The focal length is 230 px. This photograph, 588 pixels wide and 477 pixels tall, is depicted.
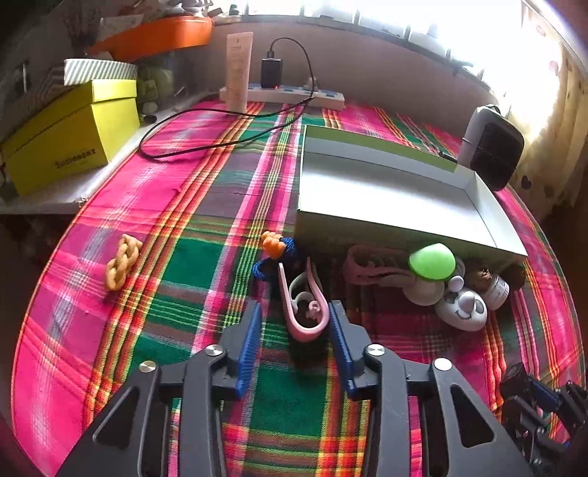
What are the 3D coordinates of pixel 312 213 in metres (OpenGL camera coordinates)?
(0.011, 0.021, -0.129)

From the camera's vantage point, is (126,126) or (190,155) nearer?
(190,155)

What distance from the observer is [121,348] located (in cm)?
9.9

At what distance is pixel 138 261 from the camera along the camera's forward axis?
138mm

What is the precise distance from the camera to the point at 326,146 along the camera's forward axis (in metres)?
0.235

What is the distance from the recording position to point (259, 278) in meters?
0.138

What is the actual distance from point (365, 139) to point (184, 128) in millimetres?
257

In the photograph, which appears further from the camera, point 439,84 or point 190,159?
point 439,84

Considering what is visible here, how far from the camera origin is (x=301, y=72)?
44.3cm

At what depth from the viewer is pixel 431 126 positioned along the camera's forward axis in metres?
0.462

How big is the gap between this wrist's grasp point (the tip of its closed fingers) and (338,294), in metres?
0.031

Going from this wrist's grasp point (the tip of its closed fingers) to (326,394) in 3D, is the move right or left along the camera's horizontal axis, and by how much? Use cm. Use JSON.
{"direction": "right", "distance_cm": 1.8}

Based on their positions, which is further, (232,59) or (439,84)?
(439,84)

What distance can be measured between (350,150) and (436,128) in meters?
0.466

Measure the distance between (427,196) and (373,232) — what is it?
140mm

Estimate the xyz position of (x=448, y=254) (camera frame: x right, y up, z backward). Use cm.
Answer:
(9.9, -0.3, -12.0)

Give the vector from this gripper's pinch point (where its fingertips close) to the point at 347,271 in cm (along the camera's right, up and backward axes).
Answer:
(3.4, 2.1, -0.9)

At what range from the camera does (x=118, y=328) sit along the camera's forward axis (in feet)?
0.347

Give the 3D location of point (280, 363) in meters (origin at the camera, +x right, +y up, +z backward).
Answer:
(-0.007, -0.061, -0.110)

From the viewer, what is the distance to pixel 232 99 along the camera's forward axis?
0.965 feet

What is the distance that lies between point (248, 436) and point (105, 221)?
0.208 meters

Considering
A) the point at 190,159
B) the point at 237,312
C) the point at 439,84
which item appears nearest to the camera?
the point at 237,312

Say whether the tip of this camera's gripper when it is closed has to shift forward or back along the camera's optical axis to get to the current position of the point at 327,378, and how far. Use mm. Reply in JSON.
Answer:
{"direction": "back", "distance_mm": 24}

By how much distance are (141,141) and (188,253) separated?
22.3 cm

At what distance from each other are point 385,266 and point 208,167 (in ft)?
0.627

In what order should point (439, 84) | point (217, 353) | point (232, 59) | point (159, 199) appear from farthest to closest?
point (439, 84)
point (232, 59)
point (159, 199)
point (217, 353)

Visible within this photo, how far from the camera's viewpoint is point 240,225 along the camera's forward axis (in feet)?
0.548
